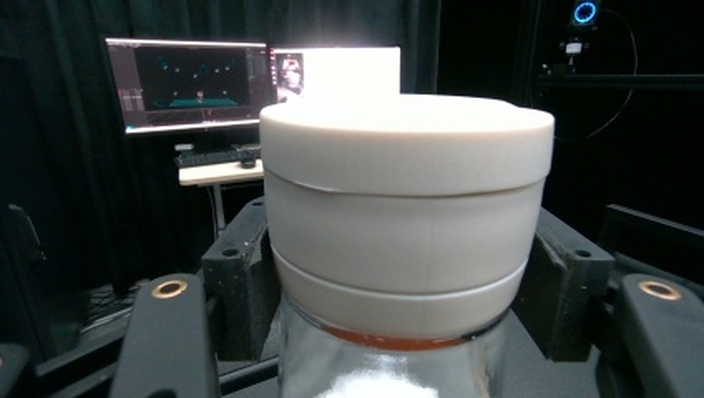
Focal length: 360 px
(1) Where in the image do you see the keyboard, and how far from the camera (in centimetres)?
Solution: (216, 158), 160 cm
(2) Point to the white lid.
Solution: (407, 206)
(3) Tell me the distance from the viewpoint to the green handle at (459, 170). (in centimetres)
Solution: I can't answer that: there isn't a green handle in the photo.
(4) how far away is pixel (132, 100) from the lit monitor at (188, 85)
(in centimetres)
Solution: The Euclidean distance from the lit monitor at (188, 85) to pixel (132, 100) measures 24 cm.
